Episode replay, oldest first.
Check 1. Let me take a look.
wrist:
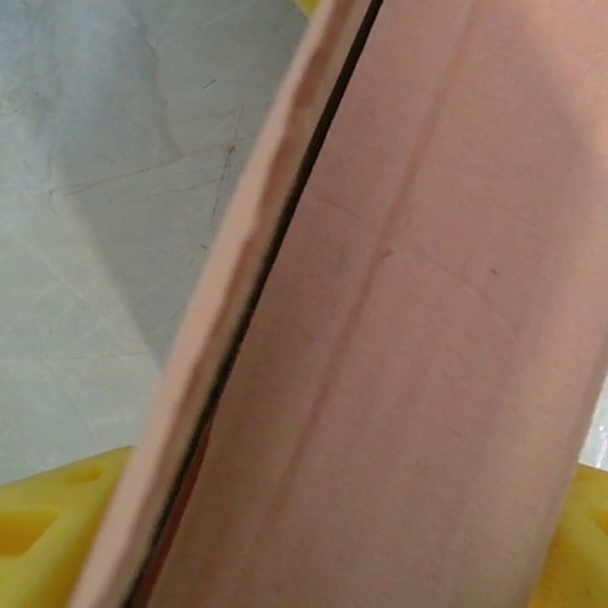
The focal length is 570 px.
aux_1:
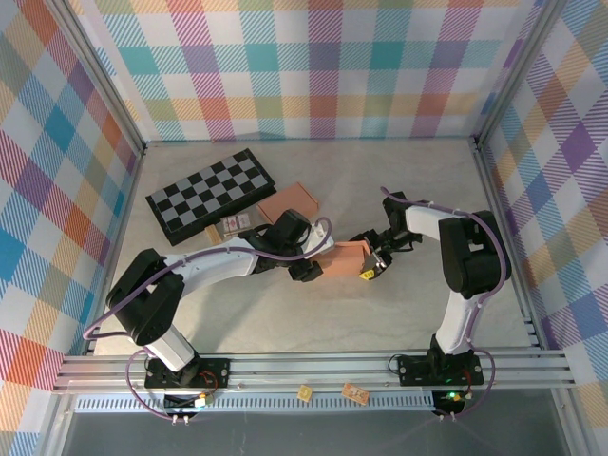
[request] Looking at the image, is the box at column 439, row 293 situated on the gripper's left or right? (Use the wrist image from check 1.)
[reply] For the box at column 439, row 293, it's right.
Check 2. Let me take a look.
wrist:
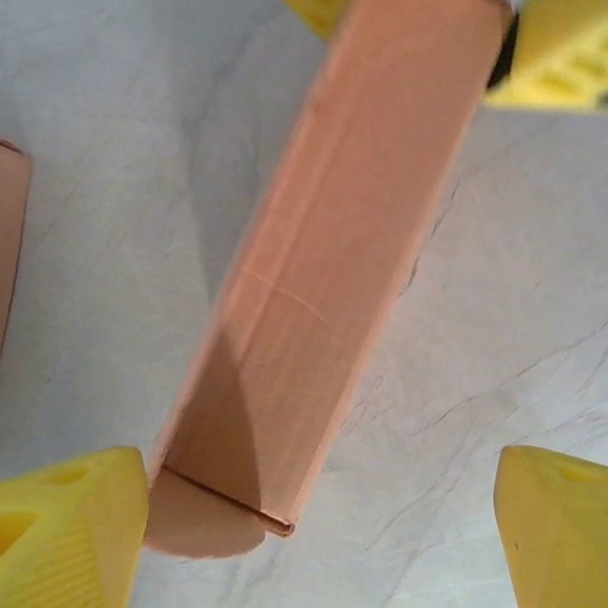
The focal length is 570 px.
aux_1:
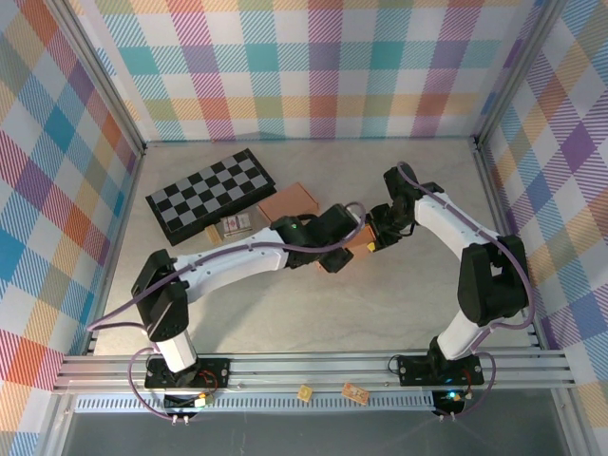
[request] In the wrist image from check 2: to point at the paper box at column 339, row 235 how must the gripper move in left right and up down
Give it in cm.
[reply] Move the gripper 0.5 cm right and 1.6 cm up.
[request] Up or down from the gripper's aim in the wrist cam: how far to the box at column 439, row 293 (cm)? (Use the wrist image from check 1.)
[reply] Estimate: 4.0 cm up.
